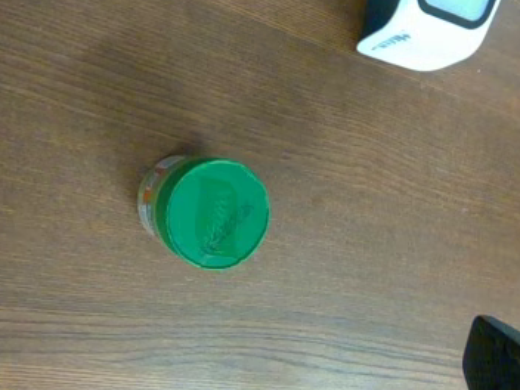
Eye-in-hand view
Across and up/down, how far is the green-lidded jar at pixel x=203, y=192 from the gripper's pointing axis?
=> 0.017 m left; 0.058 m down
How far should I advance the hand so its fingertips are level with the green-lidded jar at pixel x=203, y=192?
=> 0.173 m
